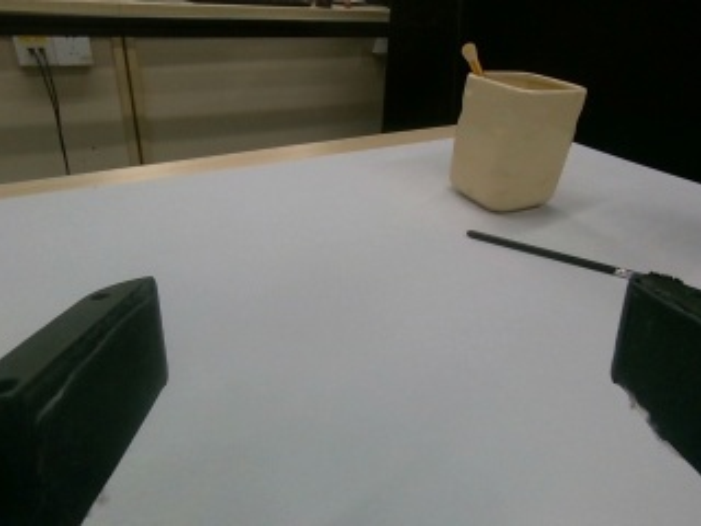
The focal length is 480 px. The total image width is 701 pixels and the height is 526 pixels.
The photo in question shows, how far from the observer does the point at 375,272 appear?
0.335 m

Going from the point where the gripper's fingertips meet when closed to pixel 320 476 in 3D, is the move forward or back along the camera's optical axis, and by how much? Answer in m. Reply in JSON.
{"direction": "forward", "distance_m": 0.082}

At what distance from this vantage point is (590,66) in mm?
1076

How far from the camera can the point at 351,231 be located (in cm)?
38.6

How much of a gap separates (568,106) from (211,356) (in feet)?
1.137

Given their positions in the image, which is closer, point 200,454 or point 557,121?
point 200,454

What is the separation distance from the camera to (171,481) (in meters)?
0.188

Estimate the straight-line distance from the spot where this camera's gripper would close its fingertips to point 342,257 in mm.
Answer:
236

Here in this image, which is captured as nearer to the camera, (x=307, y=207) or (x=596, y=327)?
(x=596, y=327)

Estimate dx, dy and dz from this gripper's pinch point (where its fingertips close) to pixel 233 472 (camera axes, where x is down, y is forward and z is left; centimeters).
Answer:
(7.8, 8.0, 5.6)

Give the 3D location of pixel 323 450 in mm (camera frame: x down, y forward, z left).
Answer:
(82, 206, 12)

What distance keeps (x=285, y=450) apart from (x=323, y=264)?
156 millimetres

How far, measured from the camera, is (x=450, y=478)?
0.200 m

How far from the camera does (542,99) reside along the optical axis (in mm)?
382

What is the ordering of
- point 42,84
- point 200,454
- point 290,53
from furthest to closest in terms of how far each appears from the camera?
1. point 290,53
2. point 42,84
3. point 200,454

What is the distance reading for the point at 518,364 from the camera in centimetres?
26.5

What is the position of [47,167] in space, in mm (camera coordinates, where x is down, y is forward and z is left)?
(-266, 1303, 846)

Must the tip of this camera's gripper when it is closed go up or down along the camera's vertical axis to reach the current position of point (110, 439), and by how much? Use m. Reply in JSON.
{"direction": "down", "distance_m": 0.019}

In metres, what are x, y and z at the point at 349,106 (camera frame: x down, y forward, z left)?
(-0.617, 1.871, 0.005)

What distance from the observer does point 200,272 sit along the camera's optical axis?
12.45 inches

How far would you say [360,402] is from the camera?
232 millimetres

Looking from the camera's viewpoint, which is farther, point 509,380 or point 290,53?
point 290,53

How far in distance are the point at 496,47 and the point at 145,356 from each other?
1.450 meters

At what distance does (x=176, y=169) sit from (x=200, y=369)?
1.119 feet

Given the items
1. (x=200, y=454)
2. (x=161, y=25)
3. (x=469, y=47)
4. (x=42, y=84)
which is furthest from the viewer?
(x=42, y=84)

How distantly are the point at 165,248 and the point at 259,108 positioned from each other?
141.9 cm

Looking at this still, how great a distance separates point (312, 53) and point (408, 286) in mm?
1550
